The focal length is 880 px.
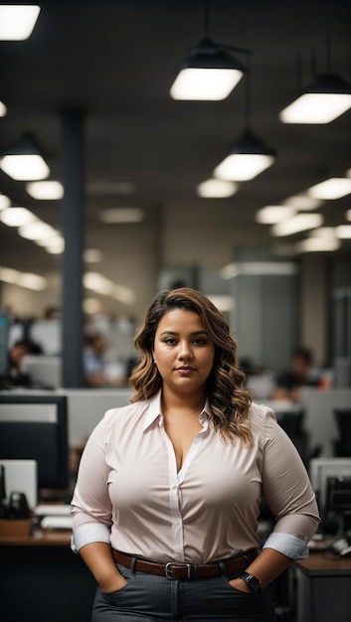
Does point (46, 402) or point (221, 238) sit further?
point (221, 238)

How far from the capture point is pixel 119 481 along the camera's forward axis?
2.34 meters

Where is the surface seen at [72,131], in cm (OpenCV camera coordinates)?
(-91, -157, 766)

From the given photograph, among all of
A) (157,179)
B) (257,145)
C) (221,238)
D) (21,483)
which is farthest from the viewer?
(221,238)

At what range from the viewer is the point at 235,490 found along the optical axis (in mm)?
2299

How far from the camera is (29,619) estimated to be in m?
3.92

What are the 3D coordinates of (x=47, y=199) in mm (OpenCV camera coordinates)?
(-1223, -1067, 8352)

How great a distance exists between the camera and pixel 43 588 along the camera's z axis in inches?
154

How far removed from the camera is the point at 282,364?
15.2 metres

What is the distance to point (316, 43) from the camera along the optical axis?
242 inches

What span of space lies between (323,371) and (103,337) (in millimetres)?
5074

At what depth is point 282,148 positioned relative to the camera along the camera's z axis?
9547mm

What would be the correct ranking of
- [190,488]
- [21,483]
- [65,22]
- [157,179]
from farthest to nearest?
[157,179], [65,22], [21,483], [190,488]

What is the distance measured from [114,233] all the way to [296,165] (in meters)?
6.25

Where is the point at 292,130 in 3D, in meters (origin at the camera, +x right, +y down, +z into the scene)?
(1.15, -1.76, 8.56)

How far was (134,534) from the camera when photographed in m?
2.34

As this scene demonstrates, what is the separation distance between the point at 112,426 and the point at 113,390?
3.34 m

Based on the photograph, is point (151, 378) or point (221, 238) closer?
point (151, 378)

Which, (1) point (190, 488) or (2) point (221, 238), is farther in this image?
(2) point (221, 238)

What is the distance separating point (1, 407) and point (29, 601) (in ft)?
2.89

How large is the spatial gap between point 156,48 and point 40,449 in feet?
11.4

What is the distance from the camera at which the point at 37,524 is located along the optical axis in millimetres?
3998

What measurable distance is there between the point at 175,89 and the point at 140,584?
367 cm
